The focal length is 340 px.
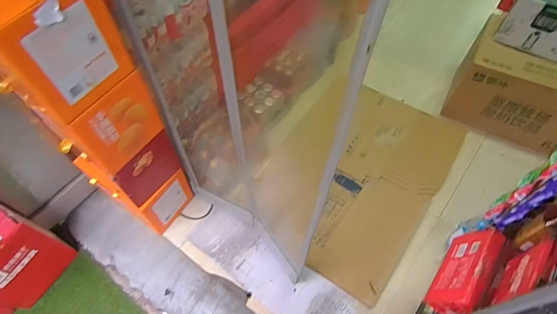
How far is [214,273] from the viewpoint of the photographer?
56.58 inches

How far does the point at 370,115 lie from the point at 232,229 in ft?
3.224

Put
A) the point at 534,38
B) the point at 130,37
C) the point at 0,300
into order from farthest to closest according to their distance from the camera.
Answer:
the point at 534,38
the point at 0,300
the point at 130,37

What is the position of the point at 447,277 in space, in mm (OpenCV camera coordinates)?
(503, 363, 1061)

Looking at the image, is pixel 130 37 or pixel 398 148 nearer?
pixel 130 37

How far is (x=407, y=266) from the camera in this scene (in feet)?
4.836

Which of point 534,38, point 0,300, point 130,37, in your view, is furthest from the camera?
point 534,38

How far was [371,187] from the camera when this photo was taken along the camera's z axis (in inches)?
65.99

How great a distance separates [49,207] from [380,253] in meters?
1.516

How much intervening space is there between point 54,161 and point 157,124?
0.809 m

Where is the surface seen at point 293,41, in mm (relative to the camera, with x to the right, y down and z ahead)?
(76, -661, 2033)

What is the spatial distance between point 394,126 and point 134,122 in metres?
1.374

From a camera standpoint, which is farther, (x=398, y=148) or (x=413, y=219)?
(x=398, y=148)

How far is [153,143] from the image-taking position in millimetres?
1152

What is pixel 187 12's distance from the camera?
1155 mm

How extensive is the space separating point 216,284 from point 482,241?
0.980m

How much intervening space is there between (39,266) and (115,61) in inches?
42.55

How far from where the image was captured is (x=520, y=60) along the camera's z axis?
1669 mm

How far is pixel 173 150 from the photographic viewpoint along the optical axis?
4.168ft

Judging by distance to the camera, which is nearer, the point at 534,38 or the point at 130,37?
the point at 130,37

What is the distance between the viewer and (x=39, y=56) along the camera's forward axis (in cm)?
67.3

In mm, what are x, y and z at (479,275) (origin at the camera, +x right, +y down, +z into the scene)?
(541, 324, 966)

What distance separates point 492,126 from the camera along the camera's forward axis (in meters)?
1.852
